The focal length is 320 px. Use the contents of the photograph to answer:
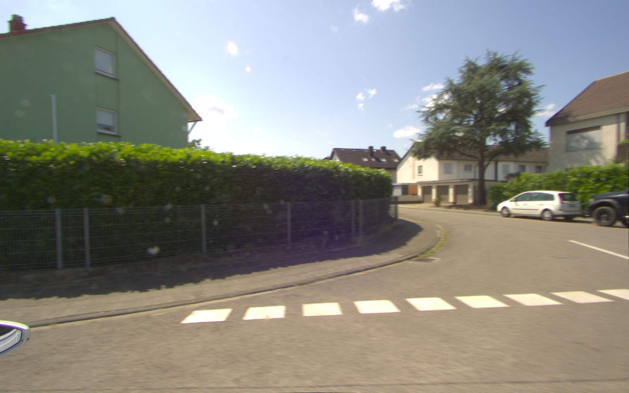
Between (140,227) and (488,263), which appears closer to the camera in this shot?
(140,227)

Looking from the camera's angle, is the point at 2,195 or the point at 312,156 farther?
the point at 312,156

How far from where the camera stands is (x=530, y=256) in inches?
308

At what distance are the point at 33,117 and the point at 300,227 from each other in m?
12.3

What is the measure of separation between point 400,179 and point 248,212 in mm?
51674

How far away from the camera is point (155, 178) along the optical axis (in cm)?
672

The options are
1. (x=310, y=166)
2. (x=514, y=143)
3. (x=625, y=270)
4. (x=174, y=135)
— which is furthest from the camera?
(x=514, y=143)

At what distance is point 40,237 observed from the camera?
584 centimetres

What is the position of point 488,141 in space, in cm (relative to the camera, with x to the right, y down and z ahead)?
(1726, -585, 3195)

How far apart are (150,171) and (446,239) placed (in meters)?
9.49

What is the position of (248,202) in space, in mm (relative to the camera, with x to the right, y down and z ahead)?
(-1660, -8, 7997)

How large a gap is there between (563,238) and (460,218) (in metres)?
7.94

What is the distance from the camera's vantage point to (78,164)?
6.17 m

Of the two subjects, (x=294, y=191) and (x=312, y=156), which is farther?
(x=312, y=156)

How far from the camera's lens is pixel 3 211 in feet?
19.2

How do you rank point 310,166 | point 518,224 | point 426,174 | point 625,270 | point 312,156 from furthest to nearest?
point 426,174 > point 518,224 > point 312,156 > point 310,166 > point 625,270

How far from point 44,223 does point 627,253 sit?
502 inches

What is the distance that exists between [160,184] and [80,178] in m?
1.35

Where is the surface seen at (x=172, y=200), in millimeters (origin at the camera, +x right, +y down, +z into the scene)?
(-3076, -48, 6934)

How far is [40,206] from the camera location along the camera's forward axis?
590 centimetres

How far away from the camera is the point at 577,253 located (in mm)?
7993

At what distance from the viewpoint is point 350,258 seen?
7741 mm

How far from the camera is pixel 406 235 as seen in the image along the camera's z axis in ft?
38.8
